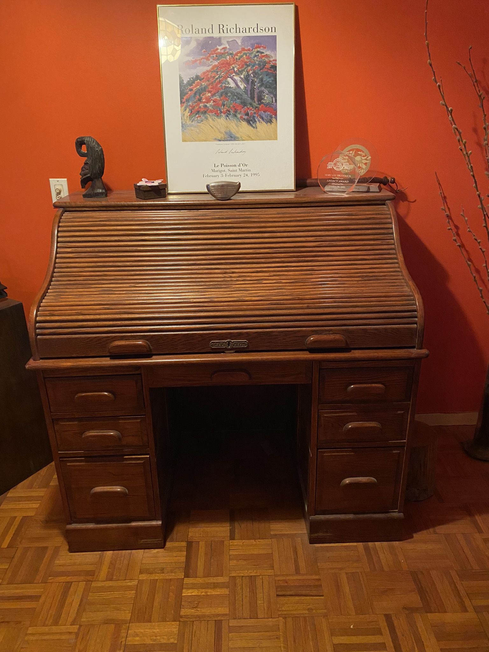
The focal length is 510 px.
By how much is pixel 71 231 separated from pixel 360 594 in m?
1.66

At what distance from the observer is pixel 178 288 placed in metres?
1.77

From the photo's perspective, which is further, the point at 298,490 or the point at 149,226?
the point at 298,490

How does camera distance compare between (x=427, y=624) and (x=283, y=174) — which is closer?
(x=427, y=624)

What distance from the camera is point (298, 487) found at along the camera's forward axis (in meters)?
2.29

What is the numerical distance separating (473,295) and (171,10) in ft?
6.06

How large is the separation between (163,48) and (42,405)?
4.98 feet

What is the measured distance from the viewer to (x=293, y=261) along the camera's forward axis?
1845 mm

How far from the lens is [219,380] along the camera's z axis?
1.76m

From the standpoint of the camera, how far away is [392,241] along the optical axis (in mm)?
1892

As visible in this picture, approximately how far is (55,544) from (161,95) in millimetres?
1855

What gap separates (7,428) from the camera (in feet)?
7.39

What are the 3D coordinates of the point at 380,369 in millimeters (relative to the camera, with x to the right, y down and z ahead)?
(468, 149, 1761)

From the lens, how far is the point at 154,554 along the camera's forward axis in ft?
6.50

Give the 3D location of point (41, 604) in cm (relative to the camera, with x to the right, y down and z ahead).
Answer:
(-71, 97, 178)

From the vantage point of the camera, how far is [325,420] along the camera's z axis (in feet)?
5.99

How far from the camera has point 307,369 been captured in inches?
69.4

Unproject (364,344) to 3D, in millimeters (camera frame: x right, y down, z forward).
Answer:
(405, 63, 1724)

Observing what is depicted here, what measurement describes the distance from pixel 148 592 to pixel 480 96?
2369 millimetres

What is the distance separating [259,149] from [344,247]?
1.98ft

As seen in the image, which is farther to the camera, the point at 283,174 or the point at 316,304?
the point at 283,174
